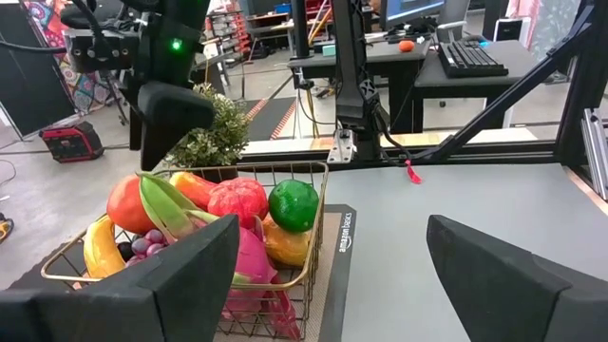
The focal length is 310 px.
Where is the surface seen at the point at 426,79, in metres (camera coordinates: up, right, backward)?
(0.287, 0.362, -0.930)

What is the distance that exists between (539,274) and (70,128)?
3.903 meters

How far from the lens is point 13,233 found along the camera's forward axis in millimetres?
2192

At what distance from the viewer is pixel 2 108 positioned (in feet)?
11.768

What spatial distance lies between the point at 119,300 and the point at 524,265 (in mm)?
81

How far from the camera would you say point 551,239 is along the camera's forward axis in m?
0.407

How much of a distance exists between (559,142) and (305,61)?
76.4 cm

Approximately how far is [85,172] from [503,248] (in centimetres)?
362.1

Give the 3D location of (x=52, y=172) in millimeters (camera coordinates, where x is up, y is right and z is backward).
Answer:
(15, -2567, -3074)

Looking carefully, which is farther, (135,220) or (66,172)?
(66,172)

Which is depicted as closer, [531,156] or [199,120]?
[199,120]

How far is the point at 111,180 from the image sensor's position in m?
2.722

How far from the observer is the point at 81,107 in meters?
4.204

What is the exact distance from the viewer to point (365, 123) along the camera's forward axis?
57.6 cm

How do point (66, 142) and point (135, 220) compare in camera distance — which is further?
point (66, 142)

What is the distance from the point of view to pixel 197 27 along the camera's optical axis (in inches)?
12.12

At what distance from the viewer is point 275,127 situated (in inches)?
122.04

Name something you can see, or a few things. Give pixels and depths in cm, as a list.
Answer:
- red apple (237,201): 36.5 cm
- green fruit (292,205): 38.7 cm
